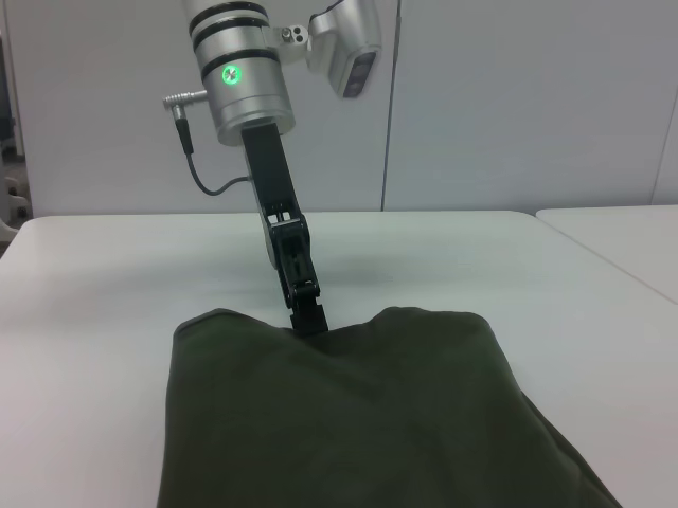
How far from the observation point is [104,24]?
0.65 metres

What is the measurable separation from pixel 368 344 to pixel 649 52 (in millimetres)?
589

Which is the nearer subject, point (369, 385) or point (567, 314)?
point (369, 385)

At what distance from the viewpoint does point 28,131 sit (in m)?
0.68

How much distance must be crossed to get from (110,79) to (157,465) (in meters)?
0.46

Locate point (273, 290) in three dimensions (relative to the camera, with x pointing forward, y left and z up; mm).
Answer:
(568, 63, -31)

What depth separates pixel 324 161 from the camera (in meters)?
0.76

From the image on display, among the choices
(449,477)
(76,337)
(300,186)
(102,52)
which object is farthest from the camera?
(300,186)

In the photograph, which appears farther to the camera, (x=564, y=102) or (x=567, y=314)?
(x=564, y=102)

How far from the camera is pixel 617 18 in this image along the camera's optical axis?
77.7 centimetres

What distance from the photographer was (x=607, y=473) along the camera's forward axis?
360mm

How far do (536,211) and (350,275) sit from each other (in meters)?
0.36

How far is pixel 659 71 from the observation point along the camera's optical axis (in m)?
0.82

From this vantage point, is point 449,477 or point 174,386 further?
point 174,386

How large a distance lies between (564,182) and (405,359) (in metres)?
0.50

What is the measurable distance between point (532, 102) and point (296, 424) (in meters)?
0.57

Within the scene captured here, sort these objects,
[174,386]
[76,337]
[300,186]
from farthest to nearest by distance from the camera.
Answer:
[300,186] → [76,337] → [174,386]

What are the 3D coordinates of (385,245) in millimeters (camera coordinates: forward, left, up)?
(689, -43, 11)

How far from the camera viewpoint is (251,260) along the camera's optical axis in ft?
2.06

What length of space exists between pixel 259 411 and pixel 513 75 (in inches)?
22.07

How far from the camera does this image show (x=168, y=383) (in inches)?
16.23

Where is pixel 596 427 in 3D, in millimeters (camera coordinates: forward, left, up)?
(400, -155, -106)

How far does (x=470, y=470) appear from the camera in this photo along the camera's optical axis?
0.34 metres
